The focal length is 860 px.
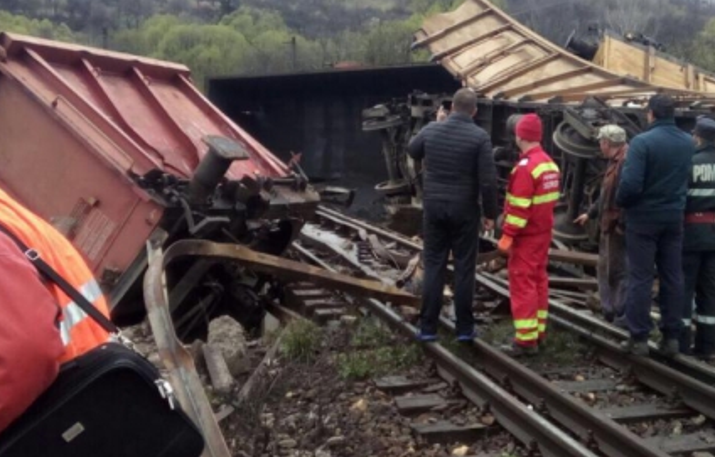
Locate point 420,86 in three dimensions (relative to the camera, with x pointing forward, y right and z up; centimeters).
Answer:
(2209, 164, 367)

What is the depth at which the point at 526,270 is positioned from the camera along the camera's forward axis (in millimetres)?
6251

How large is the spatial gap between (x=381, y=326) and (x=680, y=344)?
233 cm

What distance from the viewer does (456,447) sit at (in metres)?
4.76

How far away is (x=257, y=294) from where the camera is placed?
7.43m

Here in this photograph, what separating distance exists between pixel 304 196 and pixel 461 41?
28.3 feet

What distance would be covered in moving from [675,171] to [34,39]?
15.7ft

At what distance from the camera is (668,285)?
6152 millimetres

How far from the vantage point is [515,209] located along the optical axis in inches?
247

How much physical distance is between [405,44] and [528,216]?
40.1 metres

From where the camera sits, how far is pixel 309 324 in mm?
6746

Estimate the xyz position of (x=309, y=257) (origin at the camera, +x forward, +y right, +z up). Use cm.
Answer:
(991, -54, -33)

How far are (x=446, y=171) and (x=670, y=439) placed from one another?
2534mm

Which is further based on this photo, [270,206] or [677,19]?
[677,19]

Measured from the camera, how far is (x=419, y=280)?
7.94 meters

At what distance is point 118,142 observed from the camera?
20.0 feet

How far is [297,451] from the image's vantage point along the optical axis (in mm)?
4897

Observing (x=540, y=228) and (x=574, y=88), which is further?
(x=574, y=88)

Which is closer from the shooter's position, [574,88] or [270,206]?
[270,206]

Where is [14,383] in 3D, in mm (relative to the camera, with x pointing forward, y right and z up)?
(2057, -776, -353)

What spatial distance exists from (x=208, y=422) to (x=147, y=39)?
7157 centimetres

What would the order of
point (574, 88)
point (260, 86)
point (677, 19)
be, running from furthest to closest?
1. point (677, 19)
2. point (260, 86)
3. point (574, 88)

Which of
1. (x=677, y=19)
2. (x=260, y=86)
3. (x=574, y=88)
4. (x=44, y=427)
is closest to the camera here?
(x=44, y=427)
